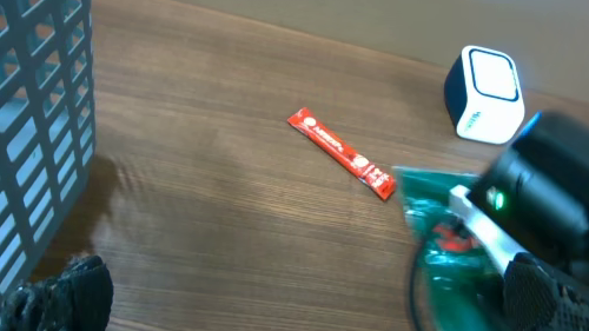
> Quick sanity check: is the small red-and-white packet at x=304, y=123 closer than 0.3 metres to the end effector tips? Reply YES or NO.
NO.
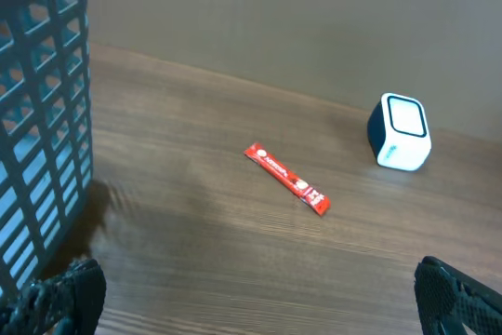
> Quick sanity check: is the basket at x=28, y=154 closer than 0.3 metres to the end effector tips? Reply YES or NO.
YES.
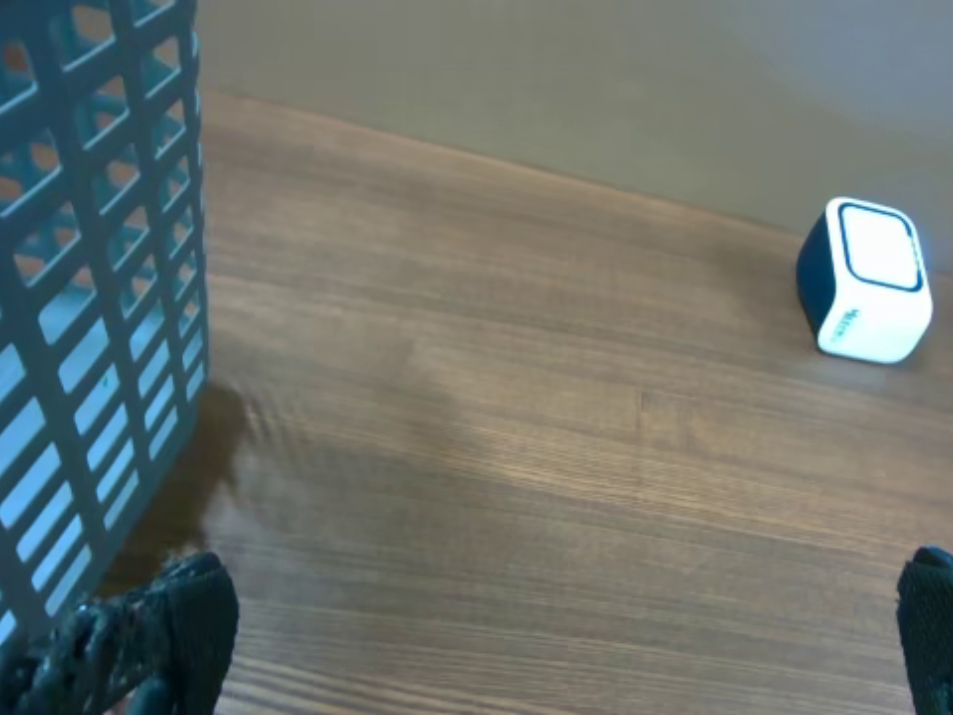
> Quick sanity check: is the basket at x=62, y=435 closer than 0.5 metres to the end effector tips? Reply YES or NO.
YES.
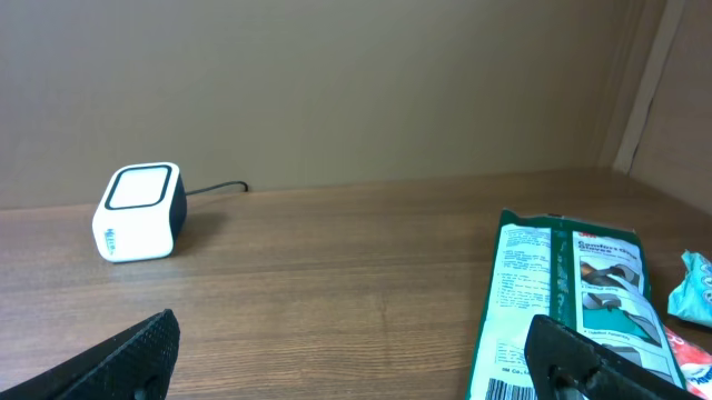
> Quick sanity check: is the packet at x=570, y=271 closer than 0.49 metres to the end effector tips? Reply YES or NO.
YES.
